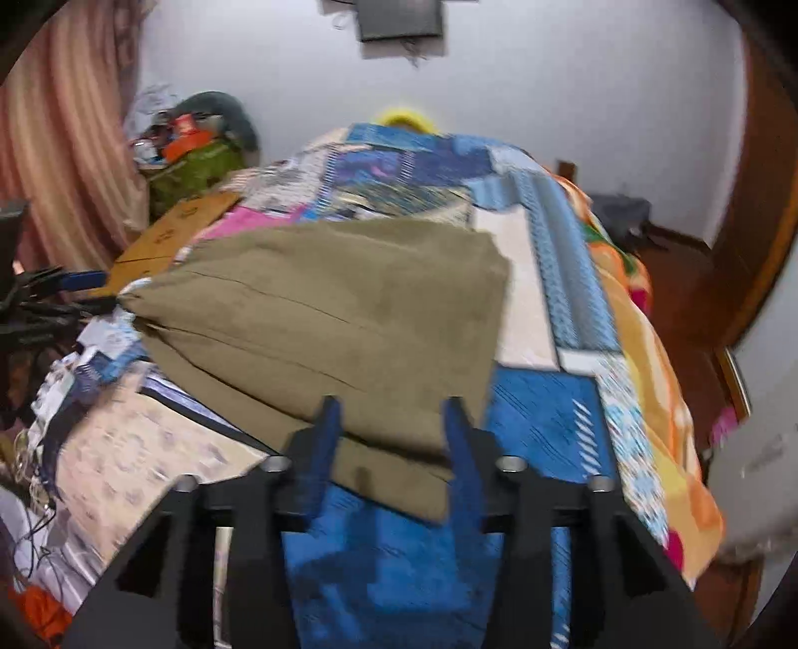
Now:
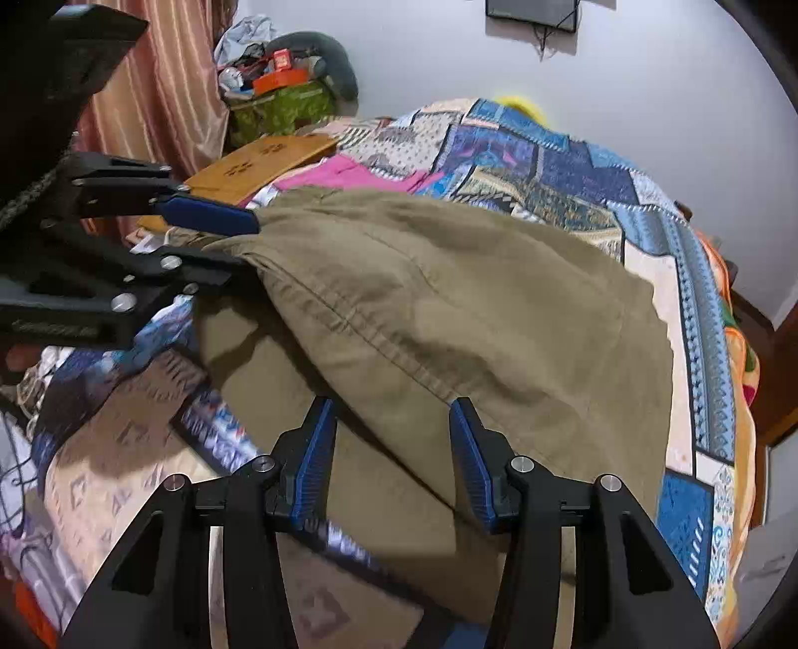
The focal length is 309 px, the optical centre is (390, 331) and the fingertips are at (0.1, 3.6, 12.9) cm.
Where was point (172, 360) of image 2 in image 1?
[137, 365]
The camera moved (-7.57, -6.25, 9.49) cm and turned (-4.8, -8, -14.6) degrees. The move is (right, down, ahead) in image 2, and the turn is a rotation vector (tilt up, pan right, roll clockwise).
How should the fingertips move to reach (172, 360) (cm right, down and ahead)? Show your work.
In image 1: (137, 365)
Lens distortion: too large to triangulate
Estimated depth: about 15.2 cm
Right of the camera: about -13.2 cm
Down from the camera: about 1.8 cm
Offset = (right, down, depth) - fingertips = (-13.2, 1.8, 15.2) - (0.1, 3.6, 12.9) = (-13.3, -1.8, 2.3) cm
Between the fingers? no
